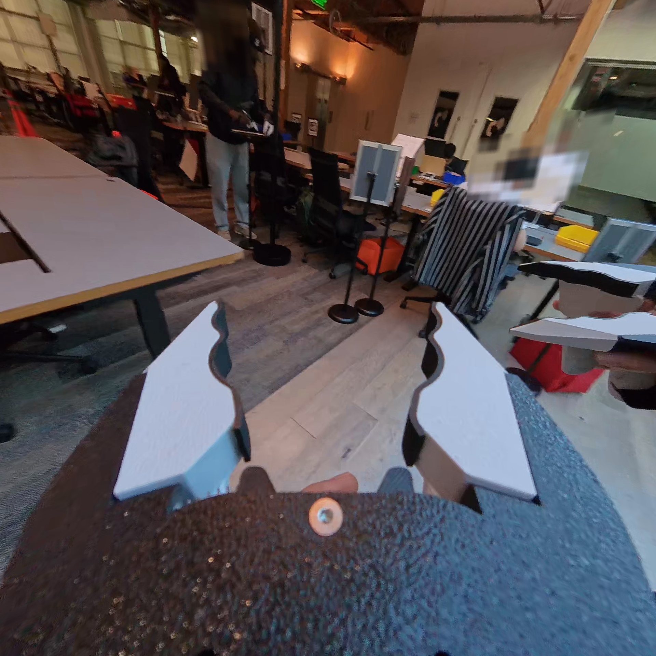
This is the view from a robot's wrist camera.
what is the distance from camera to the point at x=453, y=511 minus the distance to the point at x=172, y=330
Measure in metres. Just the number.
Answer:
-1.69
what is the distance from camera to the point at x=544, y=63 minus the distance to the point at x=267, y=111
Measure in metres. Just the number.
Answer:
2.20
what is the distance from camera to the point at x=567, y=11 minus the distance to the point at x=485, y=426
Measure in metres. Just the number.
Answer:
4.16
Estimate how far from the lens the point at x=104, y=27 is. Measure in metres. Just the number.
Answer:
4.68
